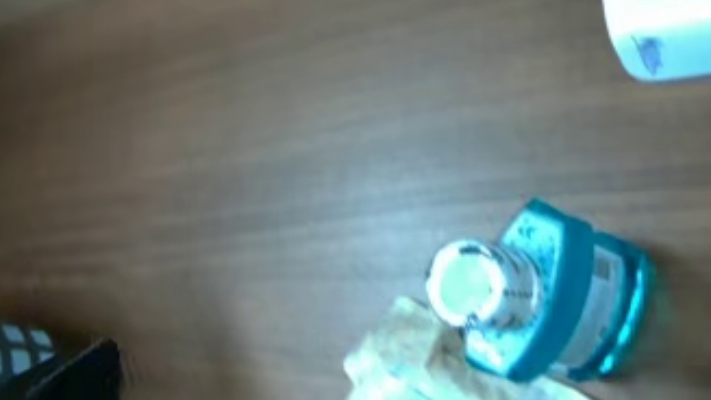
Operator: Looking at this photo, would you say the spot at 546,75 is nearer to the camera than the spot at 425,1? (Y/N)
Robot: Y
Operator: The spot at 362,248 — depth?
Robot: 484 mm
Operator: Report the depth difference of the spot at 61,55 with respect to the spot at 420,340.
Robot: 335 mm
Operator: If I'm looking through this camera, how far away is the spot at 272,38?
Robot: 579 mm
Operator: I'm wondering how far the spot at 362,248 is from the spot at 546,75.
Robot: 169 mm
Operator: Camera-to-spot at 148,359 range?
Robot: 580 mm
Operator: Measure how far the spot at 420,340 and the spot at 61,55 are from each other.
Robot: 530 mm
Operator: How far is the spot at 425,1 to the spot at 272,38?
Robot: 143 mm
